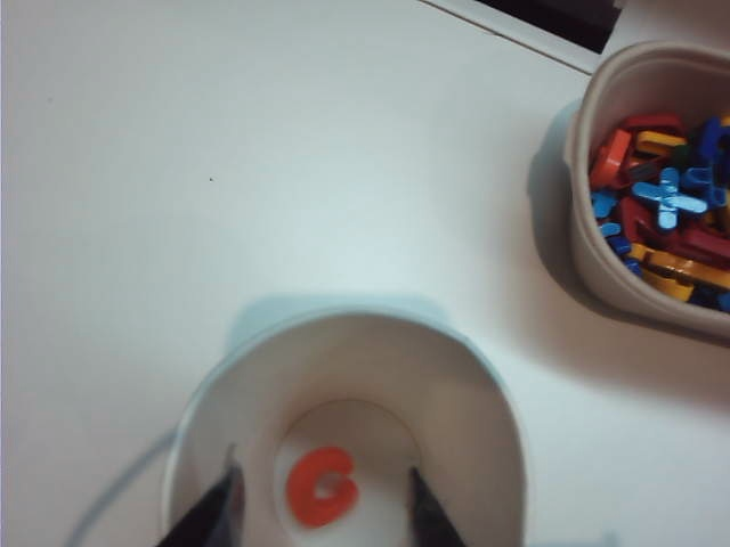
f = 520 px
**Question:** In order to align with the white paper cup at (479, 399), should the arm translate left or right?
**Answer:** Right, no doubt.

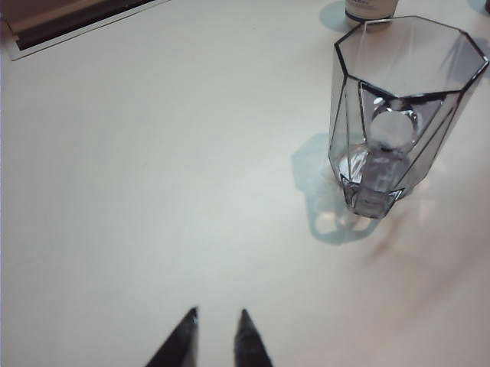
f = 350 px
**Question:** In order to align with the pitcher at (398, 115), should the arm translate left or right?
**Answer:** Right, no doubt.

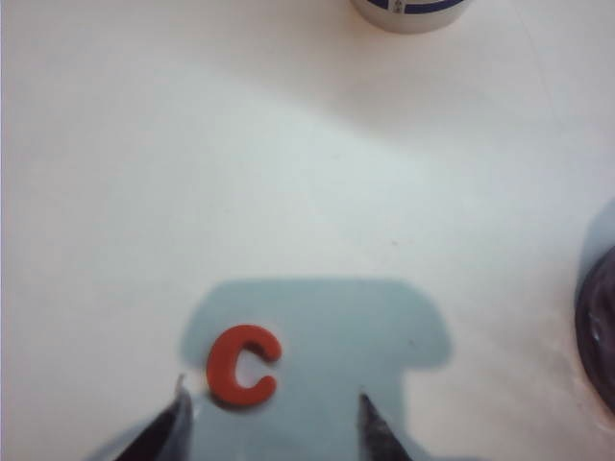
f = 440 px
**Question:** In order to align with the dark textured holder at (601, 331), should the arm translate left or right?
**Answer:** Right, no doubt.

